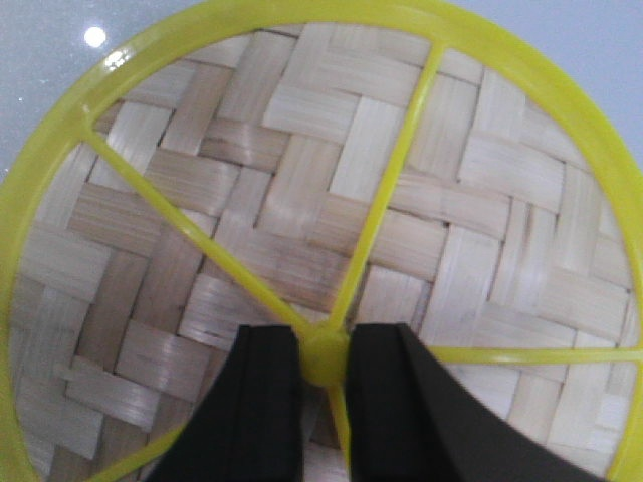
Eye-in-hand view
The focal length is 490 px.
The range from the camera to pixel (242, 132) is 0.146 m.
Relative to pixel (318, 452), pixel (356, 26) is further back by 0.022 m.
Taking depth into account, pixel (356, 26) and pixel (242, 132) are 0.049 m apart.
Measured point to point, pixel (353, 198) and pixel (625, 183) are 0.088 m apart.
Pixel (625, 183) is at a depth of 0.156 m.
